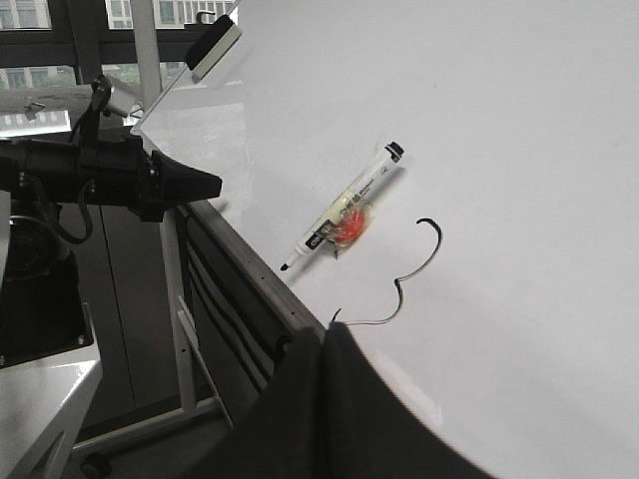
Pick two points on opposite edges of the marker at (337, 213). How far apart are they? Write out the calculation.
Physical span ≈ 13.7 cm
Edges: (285, 270), (399, 147)
Apparent span = √((399 - 285)² + (270 - 147)²) = 168 px
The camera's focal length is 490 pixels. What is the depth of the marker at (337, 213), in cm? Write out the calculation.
Distance from the camera = focal length · physical span / apparent span = 490 · 13.7 / 168 = 40.0 cm
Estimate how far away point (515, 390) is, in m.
0.26
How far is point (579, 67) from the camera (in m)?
0.33
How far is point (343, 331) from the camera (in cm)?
10.6
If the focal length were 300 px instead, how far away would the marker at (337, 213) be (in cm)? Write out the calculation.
Distance from the camera = focal length · physical span / apparent span = 300 · 13.7 / 168 = 24.5 cm
